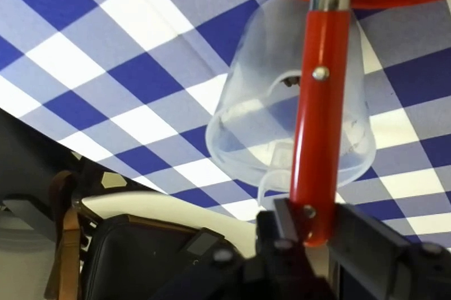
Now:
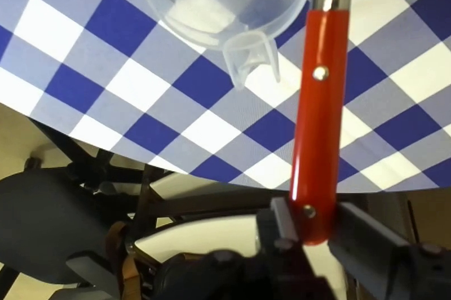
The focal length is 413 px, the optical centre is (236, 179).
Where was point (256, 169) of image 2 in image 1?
[234, 206]
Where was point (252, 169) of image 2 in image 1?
[230, 205]
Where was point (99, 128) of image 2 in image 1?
[93, 146]
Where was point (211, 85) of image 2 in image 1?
hidden
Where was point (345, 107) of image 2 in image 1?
hidden
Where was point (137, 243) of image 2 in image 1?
[84, 201]
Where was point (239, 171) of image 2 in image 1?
[218, 204]
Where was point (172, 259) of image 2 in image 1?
[116, 218]
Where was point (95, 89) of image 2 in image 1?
[101, 119]
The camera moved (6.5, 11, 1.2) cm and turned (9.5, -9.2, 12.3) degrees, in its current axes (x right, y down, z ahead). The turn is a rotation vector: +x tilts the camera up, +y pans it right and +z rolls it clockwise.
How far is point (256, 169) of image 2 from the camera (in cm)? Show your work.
Match in image 1: (234, 206)
Lens distortion: small
With the camera's turn undone = (234, 206) rotated by (-9.5, 9.2, -12.3) degrees = (315, 269)
Disparity in y = 269 - 169 = 100 px
Pixels from centre = 269 - 179 = 90 px
Depth = (focal length × move down - pixels from centre × move ahead) / disparity = (413 × 11 - 90 × 1.2) / 100 = (4543 - 108) / 100 = 4435 / 100 = 44.4 cm
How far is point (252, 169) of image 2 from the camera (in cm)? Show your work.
Match in image 1: (230, 205)
Lens distortion: small
With the camera's turn undone = (230, 205) rotated by (-9.5, 9.2, -12.3) degrees = (311, 269)
Disparity in y = 269 - 169 = 100 px
Pixels from centre = 269 - 179 = 90 px
Depth = (focal length × move down - pixels from centre × move ahead) / disparity = (413 × 11 - 90 × 1.2) / 100 = (4543 - 108) / 100 = 4435 / 100 = 44.4 cm
